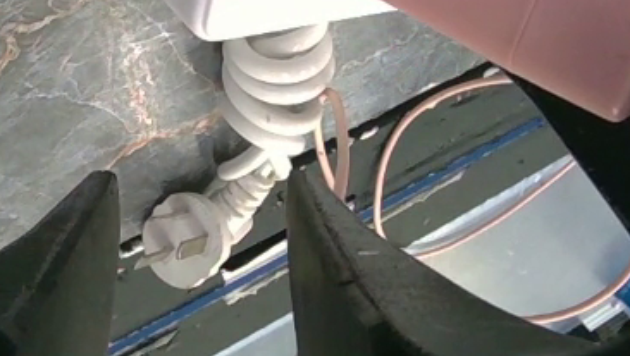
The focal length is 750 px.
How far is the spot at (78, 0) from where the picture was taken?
The depth is 0.182 m.
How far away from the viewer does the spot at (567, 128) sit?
Its depth is about 0.121 m.
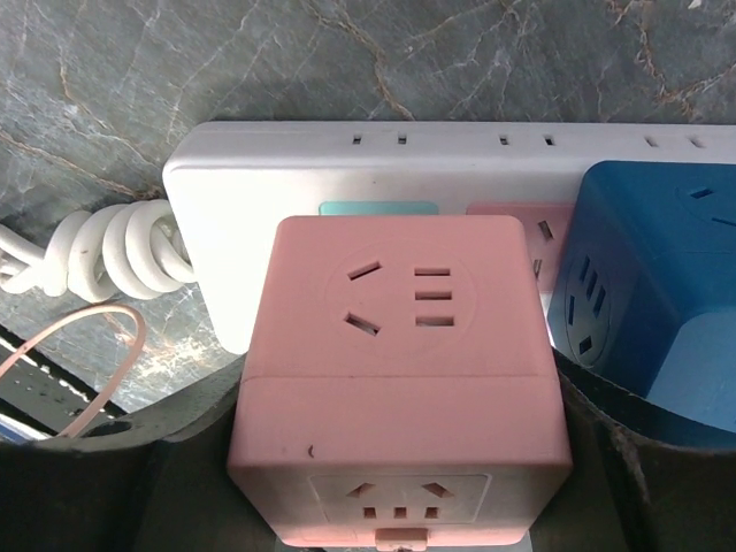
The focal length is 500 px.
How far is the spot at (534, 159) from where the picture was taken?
The depth is 0.130 m.
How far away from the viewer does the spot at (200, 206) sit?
Its depth is about 0.145 m.
